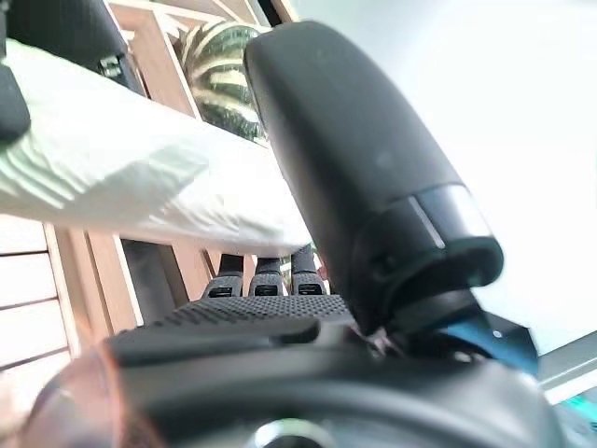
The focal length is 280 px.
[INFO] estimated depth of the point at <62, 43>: 0.163 m
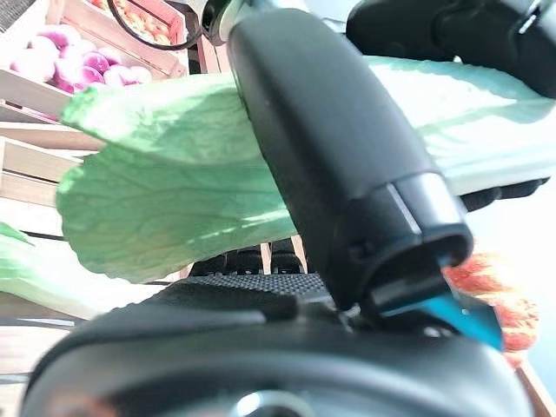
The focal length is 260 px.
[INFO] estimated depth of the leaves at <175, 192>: 0.103 m
